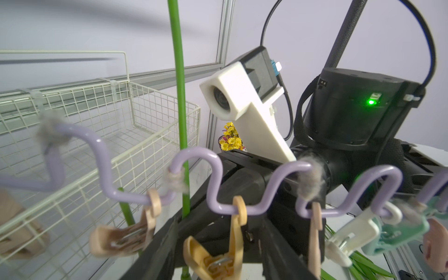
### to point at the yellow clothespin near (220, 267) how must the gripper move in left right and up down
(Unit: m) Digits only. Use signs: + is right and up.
[0.000, -0.018]

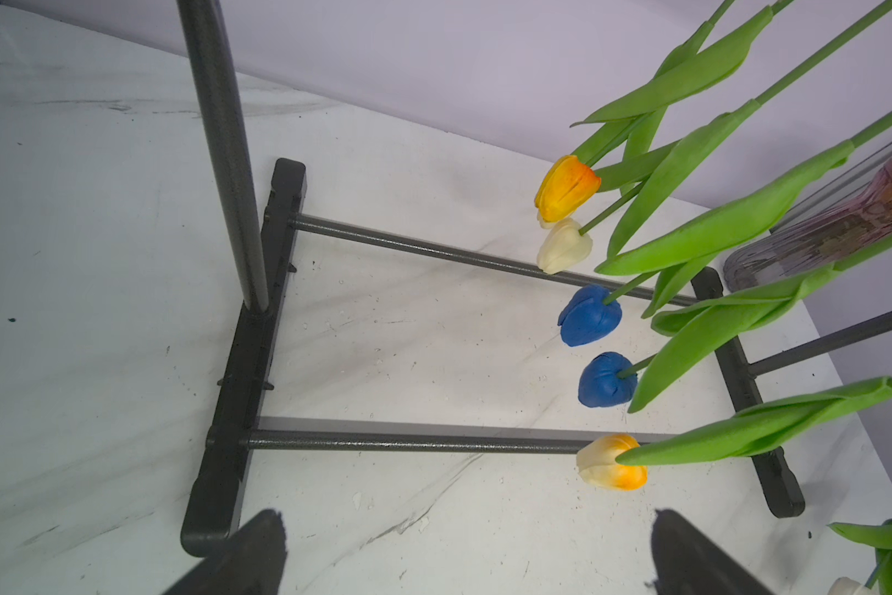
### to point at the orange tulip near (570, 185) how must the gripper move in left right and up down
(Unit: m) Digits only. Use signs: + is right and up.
[0.063, 0.054]

